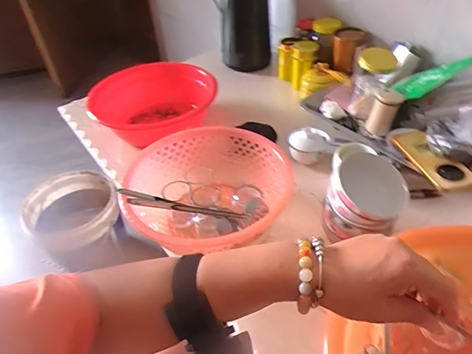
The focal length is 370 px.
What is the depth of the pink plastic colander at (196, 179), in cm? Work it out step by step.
Edge pixels: (122, 186), (294, 186)
Actual span ≈ 31.2 cm
Span in the image = 294 - 122 = 172 px
Distance = focal length * actual span / span in the image = 370 * 31.2 / 172 = 67.1 cm
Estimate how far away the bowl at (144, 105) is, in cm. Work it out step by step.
Edge pixels: (99, 122), (214, 77)
Actual span ≈ 30.2 cm
Span in the image = sqrt((214 - 99)^2 + (122 - 77)^2) = 123 px
Distance = focal length * actual span / span in the image = 370 * 30.2 / 123 = 90.8 cm
